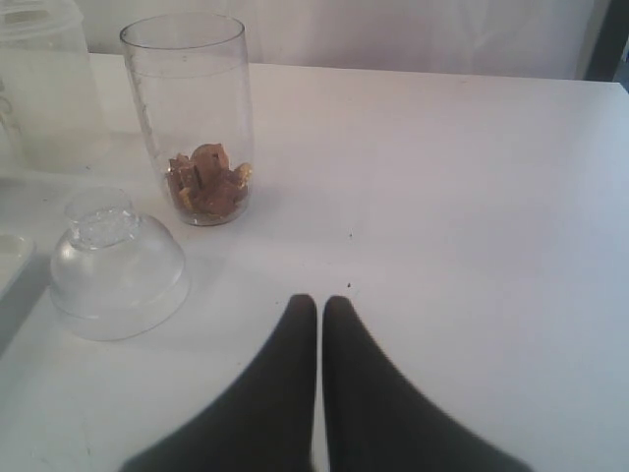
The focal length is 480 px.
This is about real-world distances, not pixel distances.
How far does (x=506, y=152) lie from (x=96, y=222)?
15.68 inches

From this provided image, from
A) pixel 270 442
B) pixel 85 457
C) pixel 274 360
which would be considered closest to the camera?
pixel 270 442

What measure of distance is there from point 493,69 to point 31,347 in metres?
0.659

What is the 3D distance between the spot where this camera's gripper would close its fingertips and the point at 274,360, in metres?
0.035

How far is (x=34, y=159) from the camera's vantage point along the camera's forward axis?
484 millimetres

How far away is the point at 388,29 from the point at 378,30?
0.045 ft

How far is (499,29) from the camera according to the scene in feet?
2.198

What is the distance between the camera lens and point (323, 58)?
2.394 ft

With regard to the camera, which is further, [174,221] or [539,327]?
[174,221]

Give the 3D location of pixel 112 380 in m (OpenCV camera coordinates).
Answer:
(-0.121, 0.098, 0.295)

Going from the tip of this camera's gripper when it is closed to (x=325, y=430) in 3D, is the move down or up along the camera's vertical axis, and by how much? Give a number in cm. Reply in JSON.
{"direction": "down", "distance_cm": 8.2}

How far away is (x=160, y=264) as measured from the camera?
326 mm

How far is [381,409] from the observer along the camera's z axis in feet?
0.234

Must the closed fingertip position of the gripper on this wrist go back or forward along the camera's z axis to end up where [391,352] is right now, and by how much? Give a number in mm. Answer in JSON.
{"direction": "forward", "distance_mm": 187}

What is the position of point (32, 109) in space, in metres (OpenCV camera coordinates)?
(-0.256, -0.098, 0.447)

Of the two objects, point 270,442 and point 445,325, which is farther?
point 445,325

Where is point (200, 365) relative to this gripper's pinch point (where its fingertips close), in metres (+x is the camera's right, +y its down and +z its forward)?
(-0.072, 0.058, 0.181)

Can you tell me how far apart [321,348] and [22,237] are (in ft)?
1.166

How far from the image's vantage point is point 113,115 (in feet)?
1.950

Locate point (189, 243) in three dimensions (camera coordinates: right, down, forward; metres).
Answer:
(-0.101, 0.022, 0.396)

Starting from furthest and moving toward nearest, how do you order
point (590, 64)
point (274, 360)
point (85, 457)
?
point (590, 64), point (85, 457), point (274, 360)

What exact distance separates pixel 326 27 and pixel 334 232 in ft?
1.352

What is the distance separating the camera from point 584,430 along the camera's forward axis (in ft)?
0.870

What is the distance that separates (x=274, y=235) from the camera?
1.321 ft

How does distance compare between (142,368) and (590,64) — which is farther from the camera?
(590,64)

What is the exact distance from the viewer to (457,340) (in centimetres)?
31.4

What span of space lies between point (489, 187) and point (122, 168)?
0.362m
